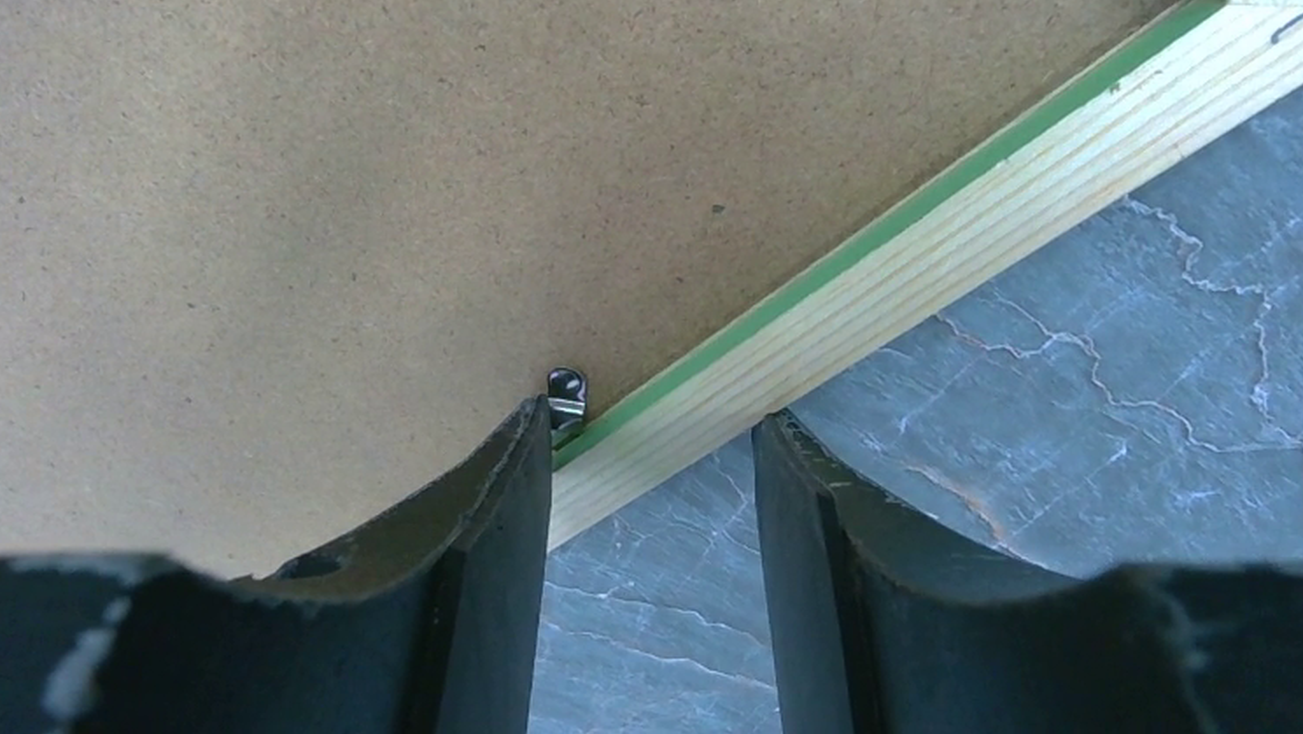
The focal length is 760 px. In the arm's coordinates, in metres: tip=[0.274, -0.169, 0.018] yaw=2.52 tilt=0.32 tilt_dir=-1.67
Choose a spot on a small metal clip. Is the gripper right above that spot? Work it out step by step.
Small metal clip: at (566, 381)
Spot straight below the gripper: (663, 393)
Error right in the picture ~ -0.021 m
Error up in the picture ~ -0.002 m
Picture right, in the arm's axes = (cos(yaw), sin(yaw)) = (cos(2.52), sin(2.52)) = (-0.813, 0.582)
Picture up, in the arm's axes = (-sin(yaw), cos(yaw)) = (-0.582, -0.813)
Move = error right * picture right + error up * picture up = -0.021 * (-0.813, 0.582) + (-0.002) * (-0.582, -0.813) = (0.018, -0.011) m
New position = tip + move = (0.274, -0.169) + (0.018, -0.011) = (0.292, -0.180) m
Distance to move = sqrt(0.018**2 + (-0.011)**2) = 0.021 m
Lined up (within 0.02 m)? 0.021 >= 0.02, so no
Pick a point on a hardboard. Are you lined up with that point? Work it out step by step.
Hardboard: at (375, 153)
Spot straight below the gripper: (663, 393)
Error right in the picture ~ -0.052 m
Error up in the picture ~ 0.047 m
Picture right, in the arm's axes = (cos(yaw), sin(yaw)) = (cos(2.52), sin(2.52)) = (-0.813, 0.582)
Picture up, in the arm's axes = (-sin(yaw), cos(yaw)) = (-0.582, -0.813)
Move = error right * picture right + error up * picture up = -0.052 * (-0.813, 0.582) + 0.047 * (-0.582, -0.813) = (0.015, -0.068) m
New position = tip + move = (0.274, -0.169) + (0.015, -0.068) = (0.289, -0.237) m
Distance to move = sqrt(0.015**2 + (-0.068)**2) = 0.070 m
Lined up (within 0.02 m)? 0.070 >= 0.02, so no
